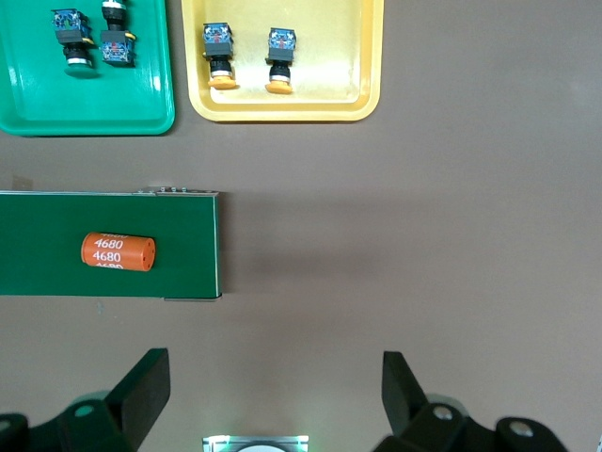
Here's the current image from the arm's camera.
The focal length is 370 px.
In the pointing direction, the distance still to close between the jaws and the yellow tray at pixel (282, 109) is 39 centimeters.
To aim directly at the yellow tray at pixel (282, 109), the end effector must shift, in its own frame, up.
